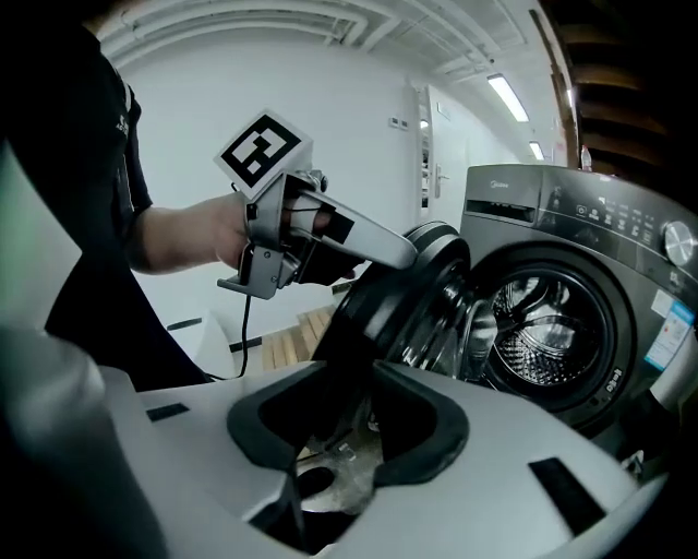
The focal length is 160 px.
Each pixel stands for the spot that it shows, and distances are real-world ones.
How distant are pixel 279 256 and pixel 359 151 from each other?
1.40m

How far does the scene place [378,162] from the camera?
119.2 cm

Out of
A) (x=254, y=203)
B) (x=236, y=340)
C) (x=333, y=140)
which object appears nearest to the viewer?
(x=254, y=203)

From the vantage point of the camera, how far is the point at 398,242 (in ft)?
0.46

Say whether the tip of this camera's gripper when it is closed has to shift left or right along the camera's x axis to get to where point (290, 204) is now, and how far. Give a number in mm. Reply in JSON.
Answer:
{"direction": "left", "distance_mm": 43}

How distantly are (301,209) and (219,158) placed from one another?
82mm

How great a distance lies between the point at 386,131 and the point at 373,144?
197 mm

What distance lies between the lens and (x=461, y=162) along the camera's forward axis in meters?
1.47

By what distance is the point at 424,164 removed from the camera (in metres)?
1.32

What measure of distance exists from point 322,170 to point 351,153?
0.928ft

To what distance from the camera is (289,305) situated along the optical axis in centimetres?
130.2

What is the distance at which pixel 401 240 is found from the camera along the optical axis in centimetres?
13.8

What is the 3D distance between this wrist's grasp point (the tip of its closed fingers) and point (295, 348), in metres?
1.20

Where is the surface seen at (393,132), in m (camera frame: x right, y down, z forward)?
(0.374, -1.295, 1.119)

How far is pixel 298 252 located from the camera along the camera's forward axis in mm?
154

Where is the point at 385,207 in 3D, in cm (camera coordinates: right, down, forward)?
(31.7, -66.0, 138.5)

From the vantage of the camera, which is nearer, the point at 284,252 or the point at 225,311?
the point at 284,252

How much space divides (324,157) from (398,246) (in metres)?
1.26

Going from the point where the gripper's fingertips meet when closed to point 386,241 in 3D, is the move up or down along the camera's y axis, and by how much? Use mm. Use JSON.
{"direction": "up", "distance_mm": 87}

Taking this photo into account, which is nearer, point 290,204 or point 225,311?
point 290,204

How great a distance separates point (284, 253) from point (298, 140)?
91 mm

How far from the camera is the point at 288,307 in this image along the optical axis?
130.5cm

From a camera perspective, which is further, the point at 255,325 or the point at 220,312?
the point at 255,325

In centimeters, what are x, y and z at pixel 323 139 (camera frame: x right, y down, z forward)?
(-19.3, -102.9, 96.4)

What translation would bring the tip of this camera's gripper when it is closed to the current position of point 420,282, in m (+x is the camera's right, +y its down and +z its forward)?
(0.074, -0.053, 0.044)

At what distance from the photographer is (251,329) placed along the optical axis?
121.9 cm

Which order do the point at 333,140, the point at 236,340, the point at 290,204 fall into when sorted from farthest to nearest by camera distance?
the point at 236,340 → the point at 333,140 → the point at 290,204
